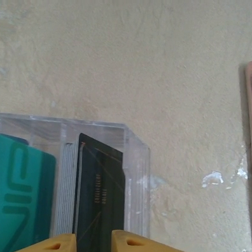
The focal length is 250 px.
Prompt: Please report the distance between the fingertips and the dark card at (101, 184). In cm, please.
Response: Approximately 4 cm.

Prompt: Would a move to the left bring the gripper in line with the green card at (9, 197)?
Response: Yes.

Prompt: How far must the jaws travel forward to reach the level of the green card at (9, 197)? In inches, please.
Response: Approximately 1 in.

